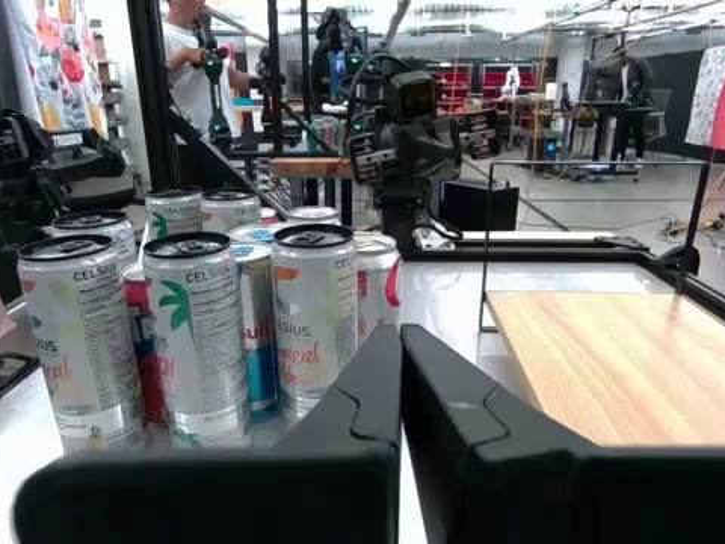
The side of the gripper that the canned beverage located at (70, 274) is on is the left.
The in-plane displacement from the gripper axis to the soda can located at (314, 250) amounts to 3.2 cm left and 4.1 cm down.
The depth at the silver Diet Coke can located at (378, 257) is 40.2 cm.
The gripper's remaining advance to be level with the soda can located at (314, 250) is 20.1 cm.
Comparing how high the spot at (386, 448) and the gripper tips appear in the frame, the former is lower.
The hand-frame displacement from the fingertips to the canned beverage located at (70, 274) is 17.4 cm left, 4.6 cm down and 17.2 cm forward.
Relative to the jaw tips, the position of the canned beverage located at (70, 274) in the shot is higher.
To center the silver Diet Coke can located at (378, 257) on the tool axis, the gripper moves 1.4 cm right and 7.5 cm down.
